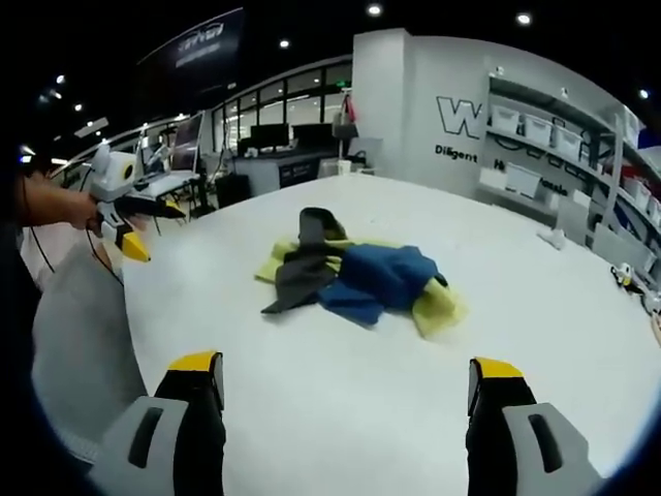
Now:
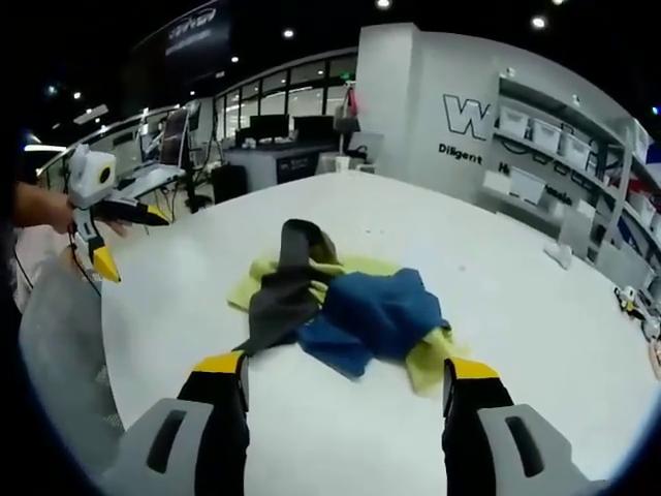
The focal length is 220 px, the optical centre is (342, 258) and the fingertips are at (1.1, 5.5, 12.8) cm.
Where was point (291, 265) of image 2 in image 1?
[309, 242]
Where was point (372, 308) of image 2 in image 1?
[381, 268]
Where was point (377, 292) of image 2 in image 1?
[385, 256]
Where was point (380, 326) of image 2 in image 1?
[389, 282]
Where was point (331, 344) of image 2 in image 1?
[347, 301]
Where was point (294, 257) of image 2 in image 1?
[312, 237]
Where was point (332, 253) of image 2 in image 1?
[342, 233]
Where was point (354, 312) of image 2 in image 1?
[366, 273]
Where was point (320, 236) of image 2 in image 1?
[333, 220]
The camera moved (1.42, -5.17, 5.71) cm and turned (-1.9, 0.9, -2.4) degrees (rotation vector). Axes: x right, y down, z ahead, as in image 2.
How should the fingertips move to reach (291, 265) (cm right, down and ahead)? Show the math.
Same point in image 1: (309, 242)
Lens distortion: small
Corrected for the turn = (309, 242) rotated by (1.9, -0.9, 2.4) degrees = (306, 233)
Disparity in y = 233 - 265 = -32 px
Pixels from centre = 233 - 258 = -25 px
Depth = (focal length × move down - pixels from centre × move ahead) / disparity = (220 × (-5.17) - (-25) × 5.71) / (-32) = (-1137.4 - (-142.75)) / (-32) = -994.65 / (-32) = 31.1 cm
Right of the camera ≈ -7.4 cm
Down from the camera ≈ 0.9 cm
From the fingertips = (right, down, depth) - fingertips = (-7.4, 0.9, 31.1) - (1.1, 5.5, 12.8) = (-8.5, -4.6, 18.3) cm
Between the fingers? no
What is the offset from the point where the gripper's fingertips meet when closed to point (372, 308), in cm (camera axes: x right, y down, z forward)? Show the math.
Same point in image 1: (381, 268)
Lens distortion: small
Corrected for the turn = (381, 268) rotated by (1.9, -0.9, 2.4) degrees = (377, 262)
Disparity in y = 262 - 308 = -46 px
Pixels from centre = 262 - 258 = 4 px
Depth = (focal length × move down - pixels from centre × move ahead) / disparity = (220 × (-5.17) - 4 × 5.71) / (-46) = (-1137.4 - 22.84) / (-46) = -1160.24 / (-46) = 25.2 cm
Right of the camera ≈ 3.5 cm
Down from the camera ≈ 5.9 cm
From the fingertips = (right, down, depth) - fingertips = (3.5, 5.9, 25.2) - (1.1, 5.5, 12.8) = (2.4, 0.4, 12.4) cm
Between the fingers? no
